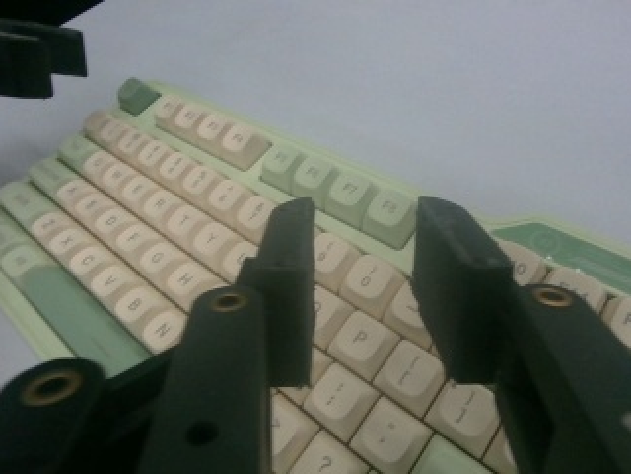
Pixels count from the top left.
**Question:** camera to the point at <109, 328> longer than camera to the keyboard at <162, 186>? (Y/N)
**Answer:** N

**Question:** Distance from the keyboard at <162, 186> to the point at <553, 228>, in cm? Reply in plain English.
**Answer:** The vector from the point at <553, 228> to the keyboard at <162, 186> has a length of 17.0 cm.

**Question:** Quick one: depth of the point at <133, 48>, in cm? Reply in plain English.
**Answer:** The distance between the lens and the point at <133, 48> is 37.1 cm.

